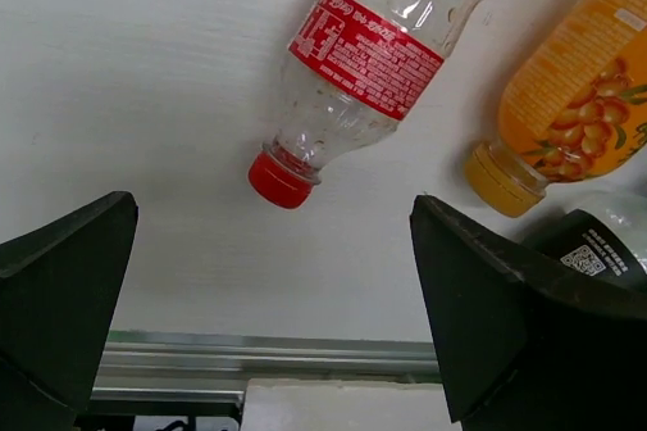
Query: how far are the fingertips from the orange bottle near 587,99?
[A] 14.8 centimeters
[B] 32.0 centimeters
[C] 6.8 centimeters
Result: A
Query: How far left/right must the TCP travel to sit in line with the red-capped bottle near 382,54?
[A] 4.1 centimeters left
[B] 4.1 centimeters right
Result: B
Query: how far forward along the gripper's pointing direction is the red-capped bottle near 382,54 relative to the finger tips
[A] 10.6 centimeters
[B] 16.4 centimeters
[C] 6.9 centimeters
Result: C
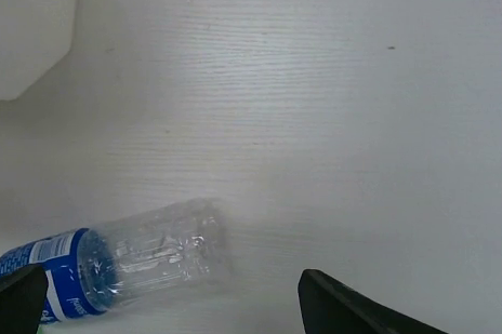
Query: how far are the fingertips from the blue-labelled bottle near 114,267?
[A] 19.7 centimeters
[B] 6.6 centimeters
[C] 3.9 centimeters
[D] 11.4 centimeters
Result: A
